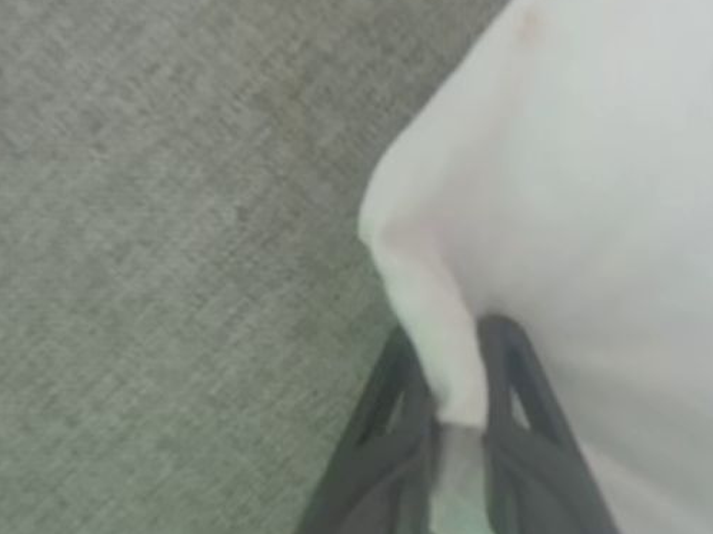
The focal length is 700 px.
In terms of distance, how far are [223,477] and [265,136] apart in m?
0.046

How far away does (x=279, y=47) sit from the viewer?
9.4 cm

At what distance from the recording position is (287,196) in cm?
9.4

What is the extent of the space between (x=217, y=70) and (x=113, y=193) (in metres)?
0.022

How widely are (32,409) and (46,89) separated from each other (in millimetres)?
44

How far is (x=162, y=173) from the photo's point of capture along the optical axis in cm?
9.8

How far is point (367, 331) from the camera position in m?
0.093

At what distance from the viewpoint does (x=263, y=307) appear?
96 mm

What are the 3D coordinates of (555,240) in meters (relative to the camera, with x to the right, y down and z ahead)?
(0.027, -0.004, 0.093)

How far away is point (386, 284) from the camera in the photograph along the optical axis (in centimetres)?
9.0

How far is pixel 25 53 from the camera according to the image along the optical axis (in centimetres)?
10.2

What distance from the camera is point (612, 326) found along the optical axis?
9.3cm

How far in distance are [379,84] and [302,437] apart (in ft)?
0.157

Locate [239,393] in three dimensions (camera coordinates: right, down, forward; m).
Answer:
(-0.015, 0.017, 0.097)

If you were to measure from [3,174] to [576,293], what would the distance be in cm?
7.9

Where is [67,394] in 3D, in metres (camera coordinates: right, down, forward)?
(-0.039, 0.018, 0.103)

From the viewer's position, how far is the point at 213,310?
0.097 meters

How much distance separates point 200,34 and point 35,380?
5.2cm
